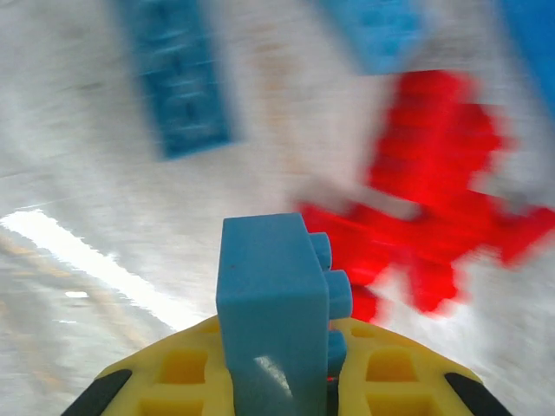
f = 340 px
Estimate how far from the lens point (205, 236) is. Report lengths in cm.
roughly 16.4 centimetres
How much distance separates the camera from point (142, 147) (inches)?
roughly 5.6 inches
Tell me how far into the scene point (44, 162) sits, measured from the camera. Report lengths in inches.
roughly 5.1 inches
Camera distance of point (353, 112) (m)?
roughly 0.175 metres
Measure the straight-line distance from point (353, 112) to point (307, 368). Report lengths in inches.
roughly 5.6 inches
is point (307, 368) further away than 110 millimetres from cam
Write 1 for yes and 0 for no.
0
